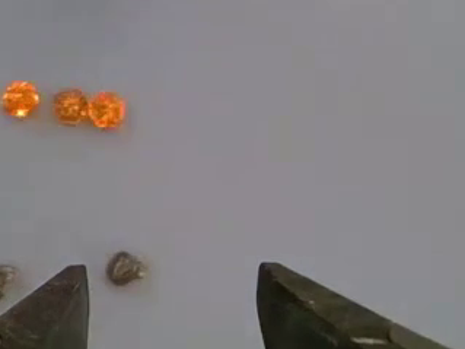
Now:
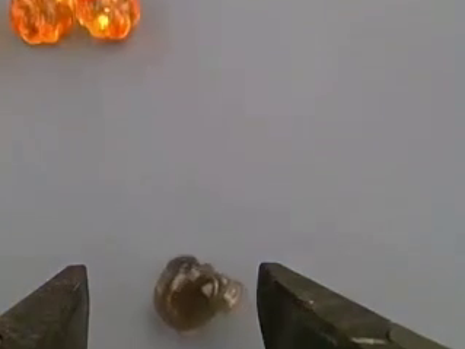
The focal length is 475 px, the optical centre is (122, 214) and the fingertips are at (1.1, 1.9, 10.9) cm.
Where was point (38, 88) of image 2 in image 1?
[64, 150]
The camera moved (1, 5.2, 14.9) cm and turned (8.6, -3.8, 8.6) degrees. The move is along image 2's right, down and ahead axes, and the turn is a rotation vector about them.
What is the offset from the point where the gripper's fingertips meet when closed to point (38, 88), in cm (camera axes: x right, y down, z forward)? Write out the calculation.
In image 1: (64, 150)
Lens distortion: small
Corrected for the turn = (64, 150) rotated by (-8.6, 3.8, -8.6) degrees = (93, 229)
Shift in y = 229 - 88 = 141 px
Pixels from centre = 229 - 214 = 15 px
Depth = (focal length × move down - pixels from centre × move ahead) / shift = (475 × 5.2 - 15 × 14.9) / 141 = (2470 - 223.5) / 141 = 2246.5 / 141 = 15.9 cm
Right of the camera = (x - centre x) × depth / focal length = (38 - 122) × 15.9 / 475 = -2.8 cm
Down from the camera = (y - centre y) × depth / focal length = (88 - 214) × 15.9 / 475 = -4.2 cm
Offset = (right, down, depth) - fingertips = (-2.8, -4.2, 15.9) - (1.1, 1.9, 10.9) = (-3.9, -6.1, 5.0) cm
Between the fingers? no
